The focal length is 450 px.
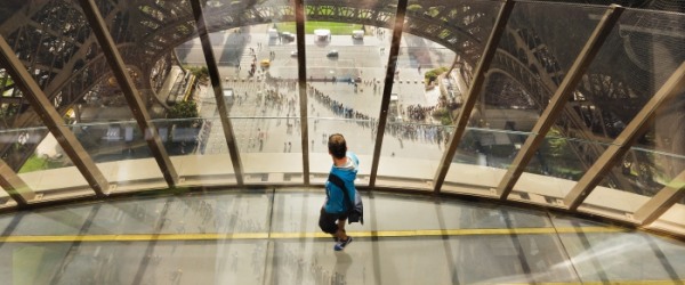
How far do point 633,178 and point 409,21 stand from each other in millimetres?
3402

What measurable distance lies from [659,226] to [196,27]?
563cm

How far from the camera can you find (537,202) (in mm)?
5656

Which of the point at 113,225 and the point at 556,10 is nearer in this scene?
the point at 556,10

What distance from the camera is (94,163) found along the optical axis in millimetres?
5309

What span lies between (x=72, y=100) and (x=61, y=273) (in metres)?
1.84

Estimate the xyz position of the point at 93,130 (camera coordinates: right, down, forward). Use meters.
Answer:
(-2.74, -0.13, 4.92)

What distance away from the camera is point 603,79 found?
172 inches

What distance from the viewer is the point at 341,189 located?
426 centimetres

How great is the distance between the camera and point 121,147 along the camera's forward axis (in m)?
5.15

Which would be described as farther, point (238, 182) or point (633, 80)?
point (238, 182)

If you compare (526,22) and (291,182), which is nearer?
(526,22)

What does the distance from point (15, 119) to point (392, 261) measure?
4.29m

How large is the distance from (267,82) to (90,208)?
112 inches

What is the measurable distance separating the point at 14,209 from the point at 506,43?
5.78 meters

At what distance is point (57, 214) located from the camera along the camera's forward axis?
5375mm

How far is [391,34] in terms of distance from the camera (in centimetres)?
407

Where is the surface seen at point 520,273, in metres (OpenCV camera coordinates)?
(1.97, 1.45, 4.98)

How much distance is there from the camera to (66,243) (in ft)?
16.6

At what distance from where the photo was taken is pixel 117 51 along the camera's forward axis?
4.03 m

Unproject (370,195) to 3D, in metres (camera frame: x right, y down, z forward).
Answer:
(0.36, 0.68, 5.76)
